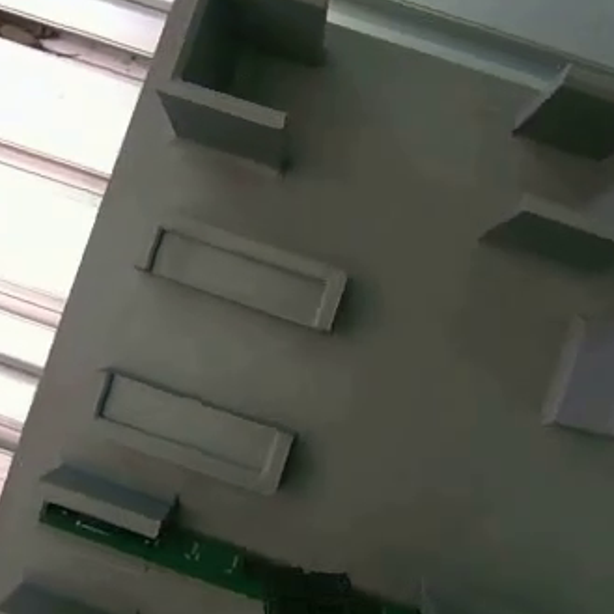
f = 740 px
width of the grey rectangular plastic holder block at x=264, y=279 in scene:
18 millimetres.
physical length of the grey rectangular plastic holder block at x=264, y=279:
55 millimetres.
measured depth of the grey rectangular plastic holder block at x=264, y=279:
206 millimetres.
